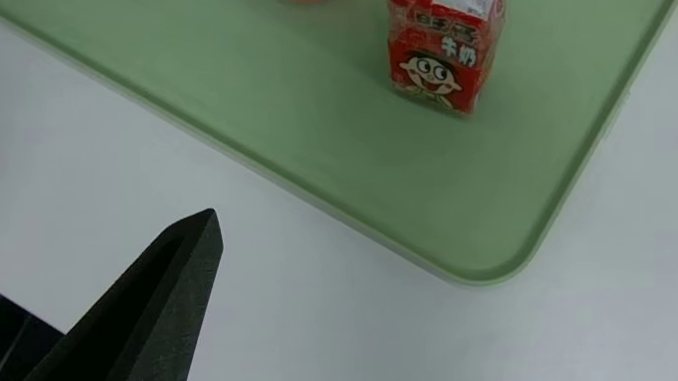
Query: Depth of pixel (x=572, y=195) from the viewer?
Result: The camera is 13.7 in from pixel (x=572, y=195).
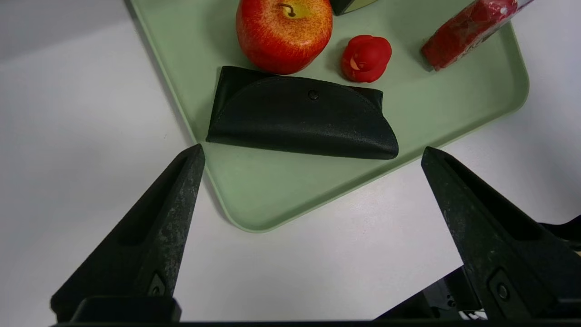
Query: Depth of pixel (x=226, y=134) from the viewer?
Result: The camera is 9.5 in from pixel (x=226, y=134).
